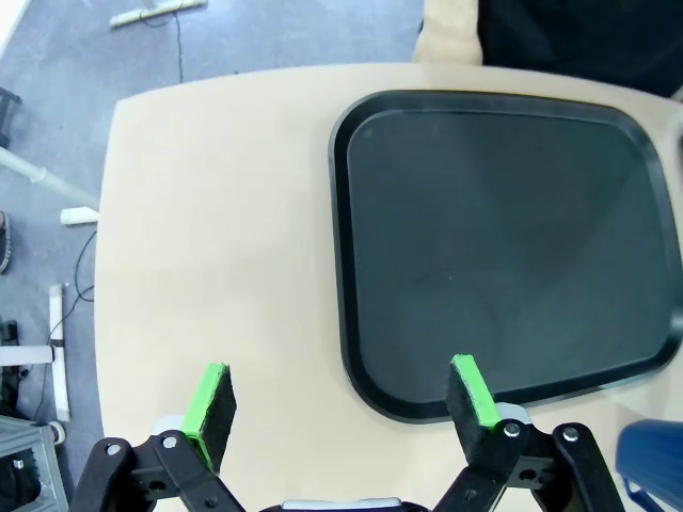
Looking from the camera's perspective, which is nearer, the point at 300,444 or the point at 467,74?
the point at 300,444

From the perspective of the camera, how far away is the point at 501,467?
79mm

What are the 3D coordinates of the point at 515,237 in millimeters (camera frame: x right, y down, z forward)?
(145, -21, 296)

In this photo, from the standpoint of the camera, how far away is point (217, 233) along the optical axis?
0.302 m

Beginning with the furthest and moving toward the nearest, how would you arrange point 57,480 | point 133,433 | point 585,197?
point 57,480
point 585,197
point 133,433

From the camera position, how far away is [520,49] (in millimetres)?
353

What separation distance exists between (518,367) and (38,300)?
1584 mm

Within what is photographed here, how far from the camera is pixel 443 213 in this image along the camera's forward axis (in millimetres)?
299

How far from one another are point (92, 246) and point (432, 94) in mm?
1324

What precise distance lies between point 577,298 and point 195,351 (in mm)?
321

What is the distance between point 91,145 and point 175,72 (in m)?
0.455

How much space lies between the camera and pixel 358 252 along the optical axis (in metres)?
0.295

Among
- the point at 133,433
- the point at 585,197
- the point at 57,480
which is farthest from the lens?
the point at 57,480

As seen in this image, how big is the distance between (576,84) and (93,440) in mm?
1607

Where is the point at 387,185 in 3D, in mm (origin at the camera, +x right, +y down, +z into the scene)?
(38, -62, 303)

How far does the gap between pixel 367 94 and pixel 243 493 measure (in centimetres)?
35.6

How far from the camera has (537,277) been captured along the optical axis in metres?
0.290

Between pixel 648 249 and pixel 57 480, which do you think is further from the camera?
pixel 57 480

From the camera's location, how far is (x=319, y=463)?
0.895 feet

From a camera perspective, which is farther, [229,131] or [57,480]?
[57,480]

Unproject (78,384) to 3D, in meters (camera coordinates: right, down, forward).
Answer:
(-0.944, 0.438, 1.119)

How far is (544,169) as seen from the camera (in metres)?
0.306

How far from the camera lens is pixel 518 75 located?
0.327m
